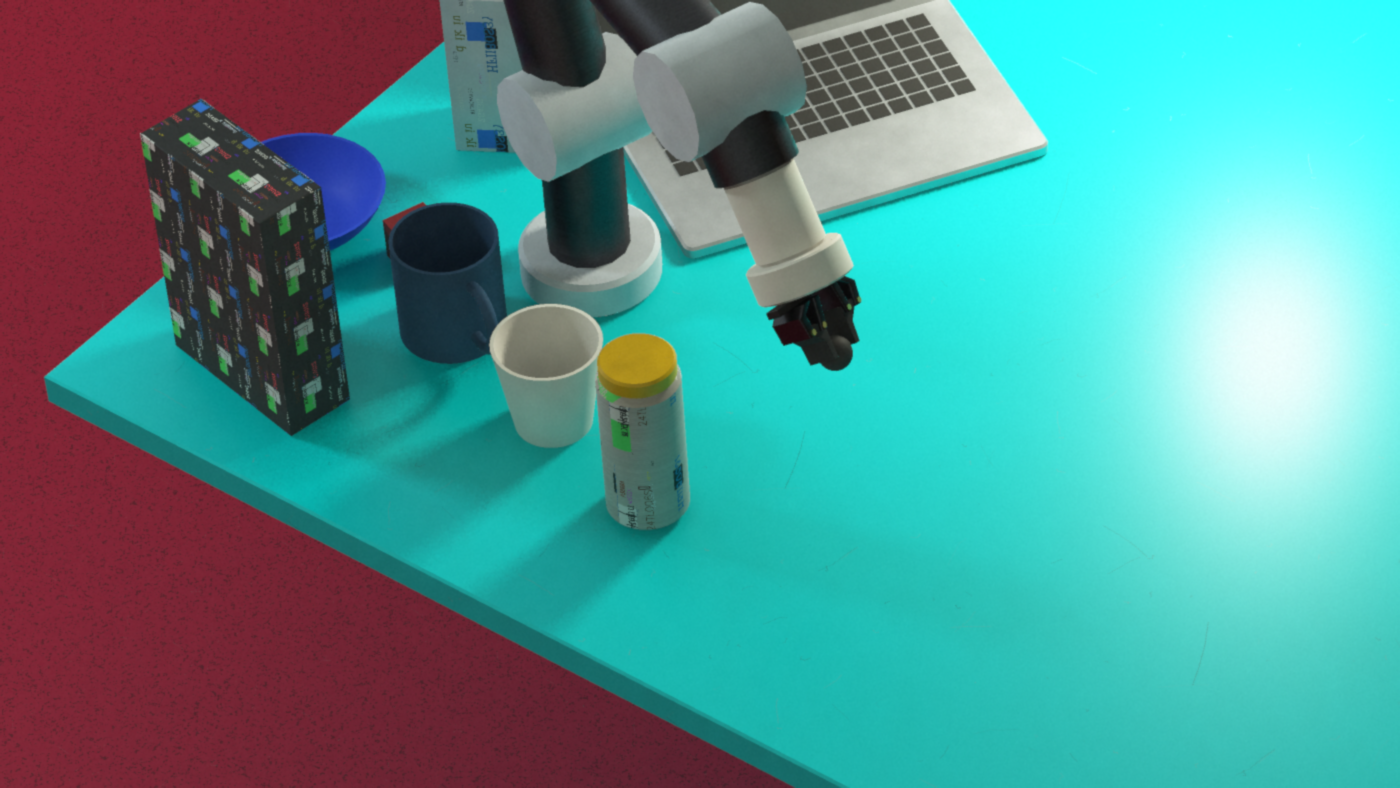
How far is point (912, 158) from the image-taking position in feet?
12.913

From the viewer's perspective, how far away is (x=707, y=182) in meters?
3.927

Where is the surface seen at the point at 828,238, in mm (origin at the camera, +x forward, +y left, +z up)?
(3518, -94, 113)

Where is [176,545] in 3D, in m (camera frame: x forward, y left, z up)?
(4.525, 0.491, -0.142)

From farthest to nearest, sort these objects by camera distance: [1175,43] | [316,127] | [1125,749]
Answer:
[316,127]
[1175,43]
[1125,749]

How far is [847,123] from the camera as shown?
13.033ft

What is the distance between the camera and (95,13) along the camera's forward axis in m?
5.118

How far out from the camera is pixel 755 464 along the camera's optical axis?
3.700 m

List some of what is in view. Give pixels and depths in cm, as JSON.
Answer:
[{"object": "mug", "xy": [447, 281], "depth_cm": 374.2}, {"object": "box", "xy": [246, 265], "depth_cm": 365.3}]

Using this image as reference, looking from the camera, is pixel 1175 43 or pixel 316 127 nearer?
pixel 1175 43

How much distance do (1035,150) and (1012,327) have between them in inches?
8.05

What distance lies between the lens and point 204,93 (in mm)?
5011

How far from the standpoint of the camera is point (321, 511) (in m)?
3.686

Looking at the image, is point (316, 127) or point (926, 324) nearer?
point (926, 324)

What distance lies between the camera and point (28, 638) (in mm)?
4445

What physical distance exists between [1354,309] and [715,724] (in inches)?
25.78

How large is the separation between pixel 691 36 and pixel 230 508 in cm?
122.7

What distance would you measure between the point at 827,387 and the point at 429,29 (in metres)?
1.417
